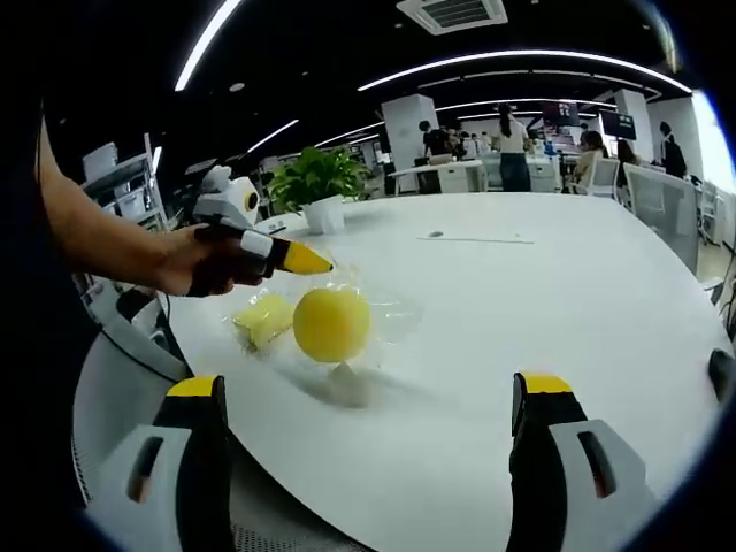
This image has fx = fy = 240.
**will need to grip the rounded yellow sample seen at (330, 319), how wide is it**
8.1 centimeters

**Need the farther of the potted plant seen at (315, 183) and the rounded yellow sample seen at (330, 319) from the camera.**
the potted plant

